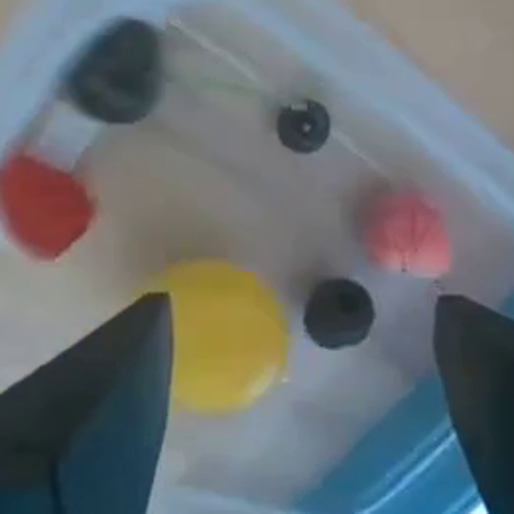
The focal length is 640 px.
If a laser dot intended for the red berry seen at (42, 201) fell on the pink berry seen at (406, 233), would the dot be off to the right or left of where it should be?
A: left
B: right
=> B
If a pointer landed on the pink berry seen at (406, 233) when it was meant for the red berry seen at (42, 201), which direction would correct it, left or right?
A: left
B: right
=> A
